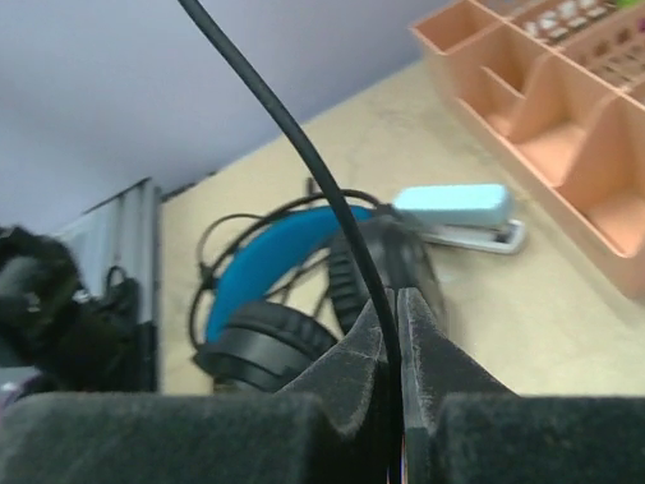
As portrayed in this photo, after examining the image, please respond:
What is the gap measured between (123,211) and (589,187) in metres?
0.567

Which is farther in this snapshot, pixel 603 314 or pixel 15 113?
pixel 15 113

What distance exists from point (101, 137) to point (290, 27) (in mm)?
267

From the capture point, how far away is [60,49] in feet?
2.129

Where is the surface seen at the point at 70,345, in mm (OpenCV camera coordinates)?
(-199, 83, 476)

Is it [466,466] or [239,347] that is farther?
[239,347]

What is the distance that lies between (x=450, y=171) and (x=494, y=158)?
0.141ft

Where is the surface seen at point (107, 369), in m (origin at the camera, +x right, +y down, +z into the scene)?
(-0.181, 0.110, 0.505)

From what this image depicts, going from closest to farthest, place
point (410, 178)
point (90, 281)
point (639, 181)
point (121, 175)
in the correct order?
1. point (639, 181)
2. point (410, 178)
3. point (90, 281)
4. point (121, 175)

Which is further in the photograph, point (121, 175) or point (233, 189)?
point (121, 175)

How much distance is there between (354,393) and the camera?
0.079m

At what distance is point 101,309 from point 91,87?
0.276 m

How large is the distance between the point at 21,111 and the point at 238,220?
291mm

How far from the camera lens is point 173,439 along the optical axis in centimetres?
3.4

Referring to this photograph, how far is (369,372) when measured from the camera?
3.46 inches

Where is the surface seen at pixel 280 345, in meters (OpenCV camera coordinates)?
(-0.023, 0.059, 0.326)

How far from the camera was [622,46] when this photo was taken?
411 millimetres

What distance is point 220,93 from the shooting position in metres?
0.711

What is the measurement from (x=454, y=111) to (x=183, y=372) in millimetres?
352

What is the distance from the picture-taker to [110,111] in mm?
701

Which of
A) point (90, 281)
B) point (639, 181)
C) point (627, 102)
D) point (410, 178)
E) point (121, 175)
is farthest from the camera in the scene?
point (121, 175)

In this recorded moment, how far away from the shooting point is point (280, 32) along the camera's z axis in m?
0.679

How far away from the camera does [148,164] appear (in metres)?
0.750
